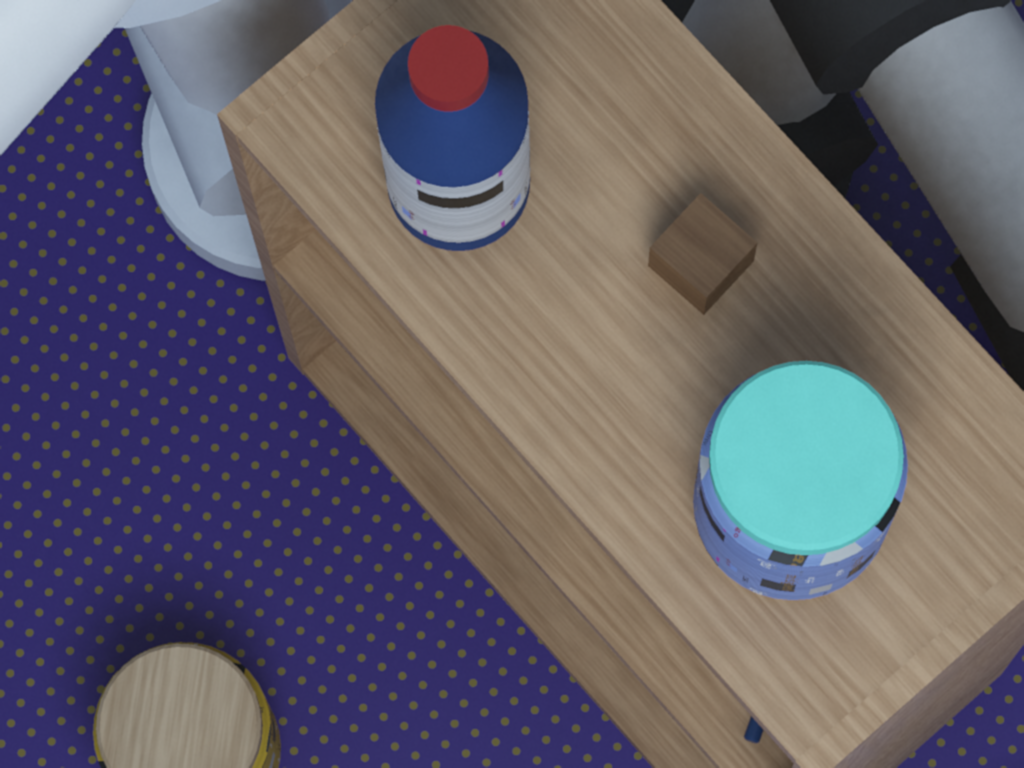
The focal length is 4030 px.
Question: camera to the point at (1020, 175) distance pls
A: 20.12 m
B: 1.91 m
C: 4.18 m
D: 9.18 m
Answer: B: 1.91 m

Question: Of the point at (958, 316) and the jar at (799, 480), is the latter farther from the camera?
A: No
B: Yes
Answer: A: No

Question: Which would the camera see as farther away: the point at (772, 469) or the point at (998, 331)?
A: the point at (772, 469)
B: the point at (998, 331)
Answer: B: the point at (998, 331)

